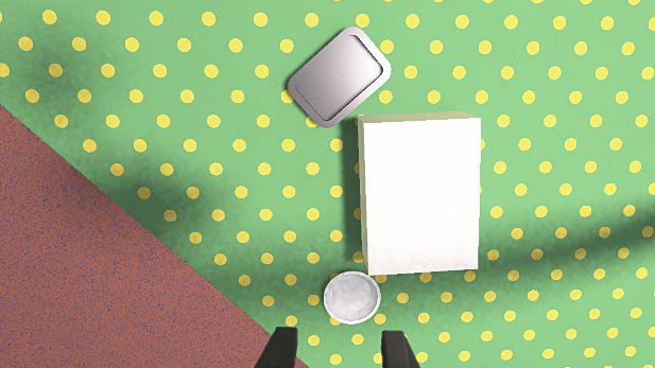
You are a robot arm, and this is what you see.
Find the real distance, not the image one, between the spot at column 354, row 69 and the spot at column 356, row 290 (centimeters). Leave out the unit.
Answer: 24.7
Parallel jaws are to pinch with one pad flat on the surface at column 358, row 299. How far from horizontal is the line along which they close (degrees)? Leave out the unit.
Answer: 90
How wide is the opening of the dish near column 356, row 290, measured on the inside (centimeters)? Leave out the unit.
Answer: 5.7
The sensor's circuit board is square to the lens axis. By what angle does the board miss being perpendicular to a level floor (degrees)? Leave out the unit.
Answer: 75
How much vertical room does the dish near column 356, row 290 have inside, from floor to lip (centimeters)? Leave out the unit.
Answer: 0.9
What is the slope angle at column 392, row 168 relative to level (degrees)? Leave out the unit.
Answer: 0
